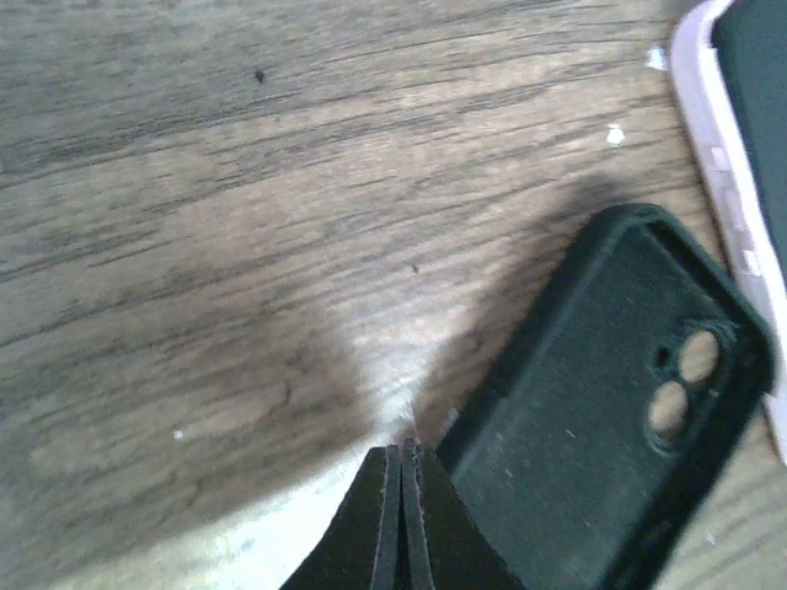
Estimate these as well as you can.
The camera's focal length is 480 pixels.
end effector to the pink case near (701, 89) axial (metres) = 0.055
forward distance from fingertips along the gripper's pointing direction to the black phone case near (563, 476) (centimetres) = 2.3
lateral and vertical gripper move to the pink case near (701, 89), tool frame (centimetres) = 7.3 right, 6.9 up
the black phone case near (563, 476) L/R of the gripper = right
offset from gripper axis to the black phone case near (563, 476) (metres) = 0.043 right, 0.024 down
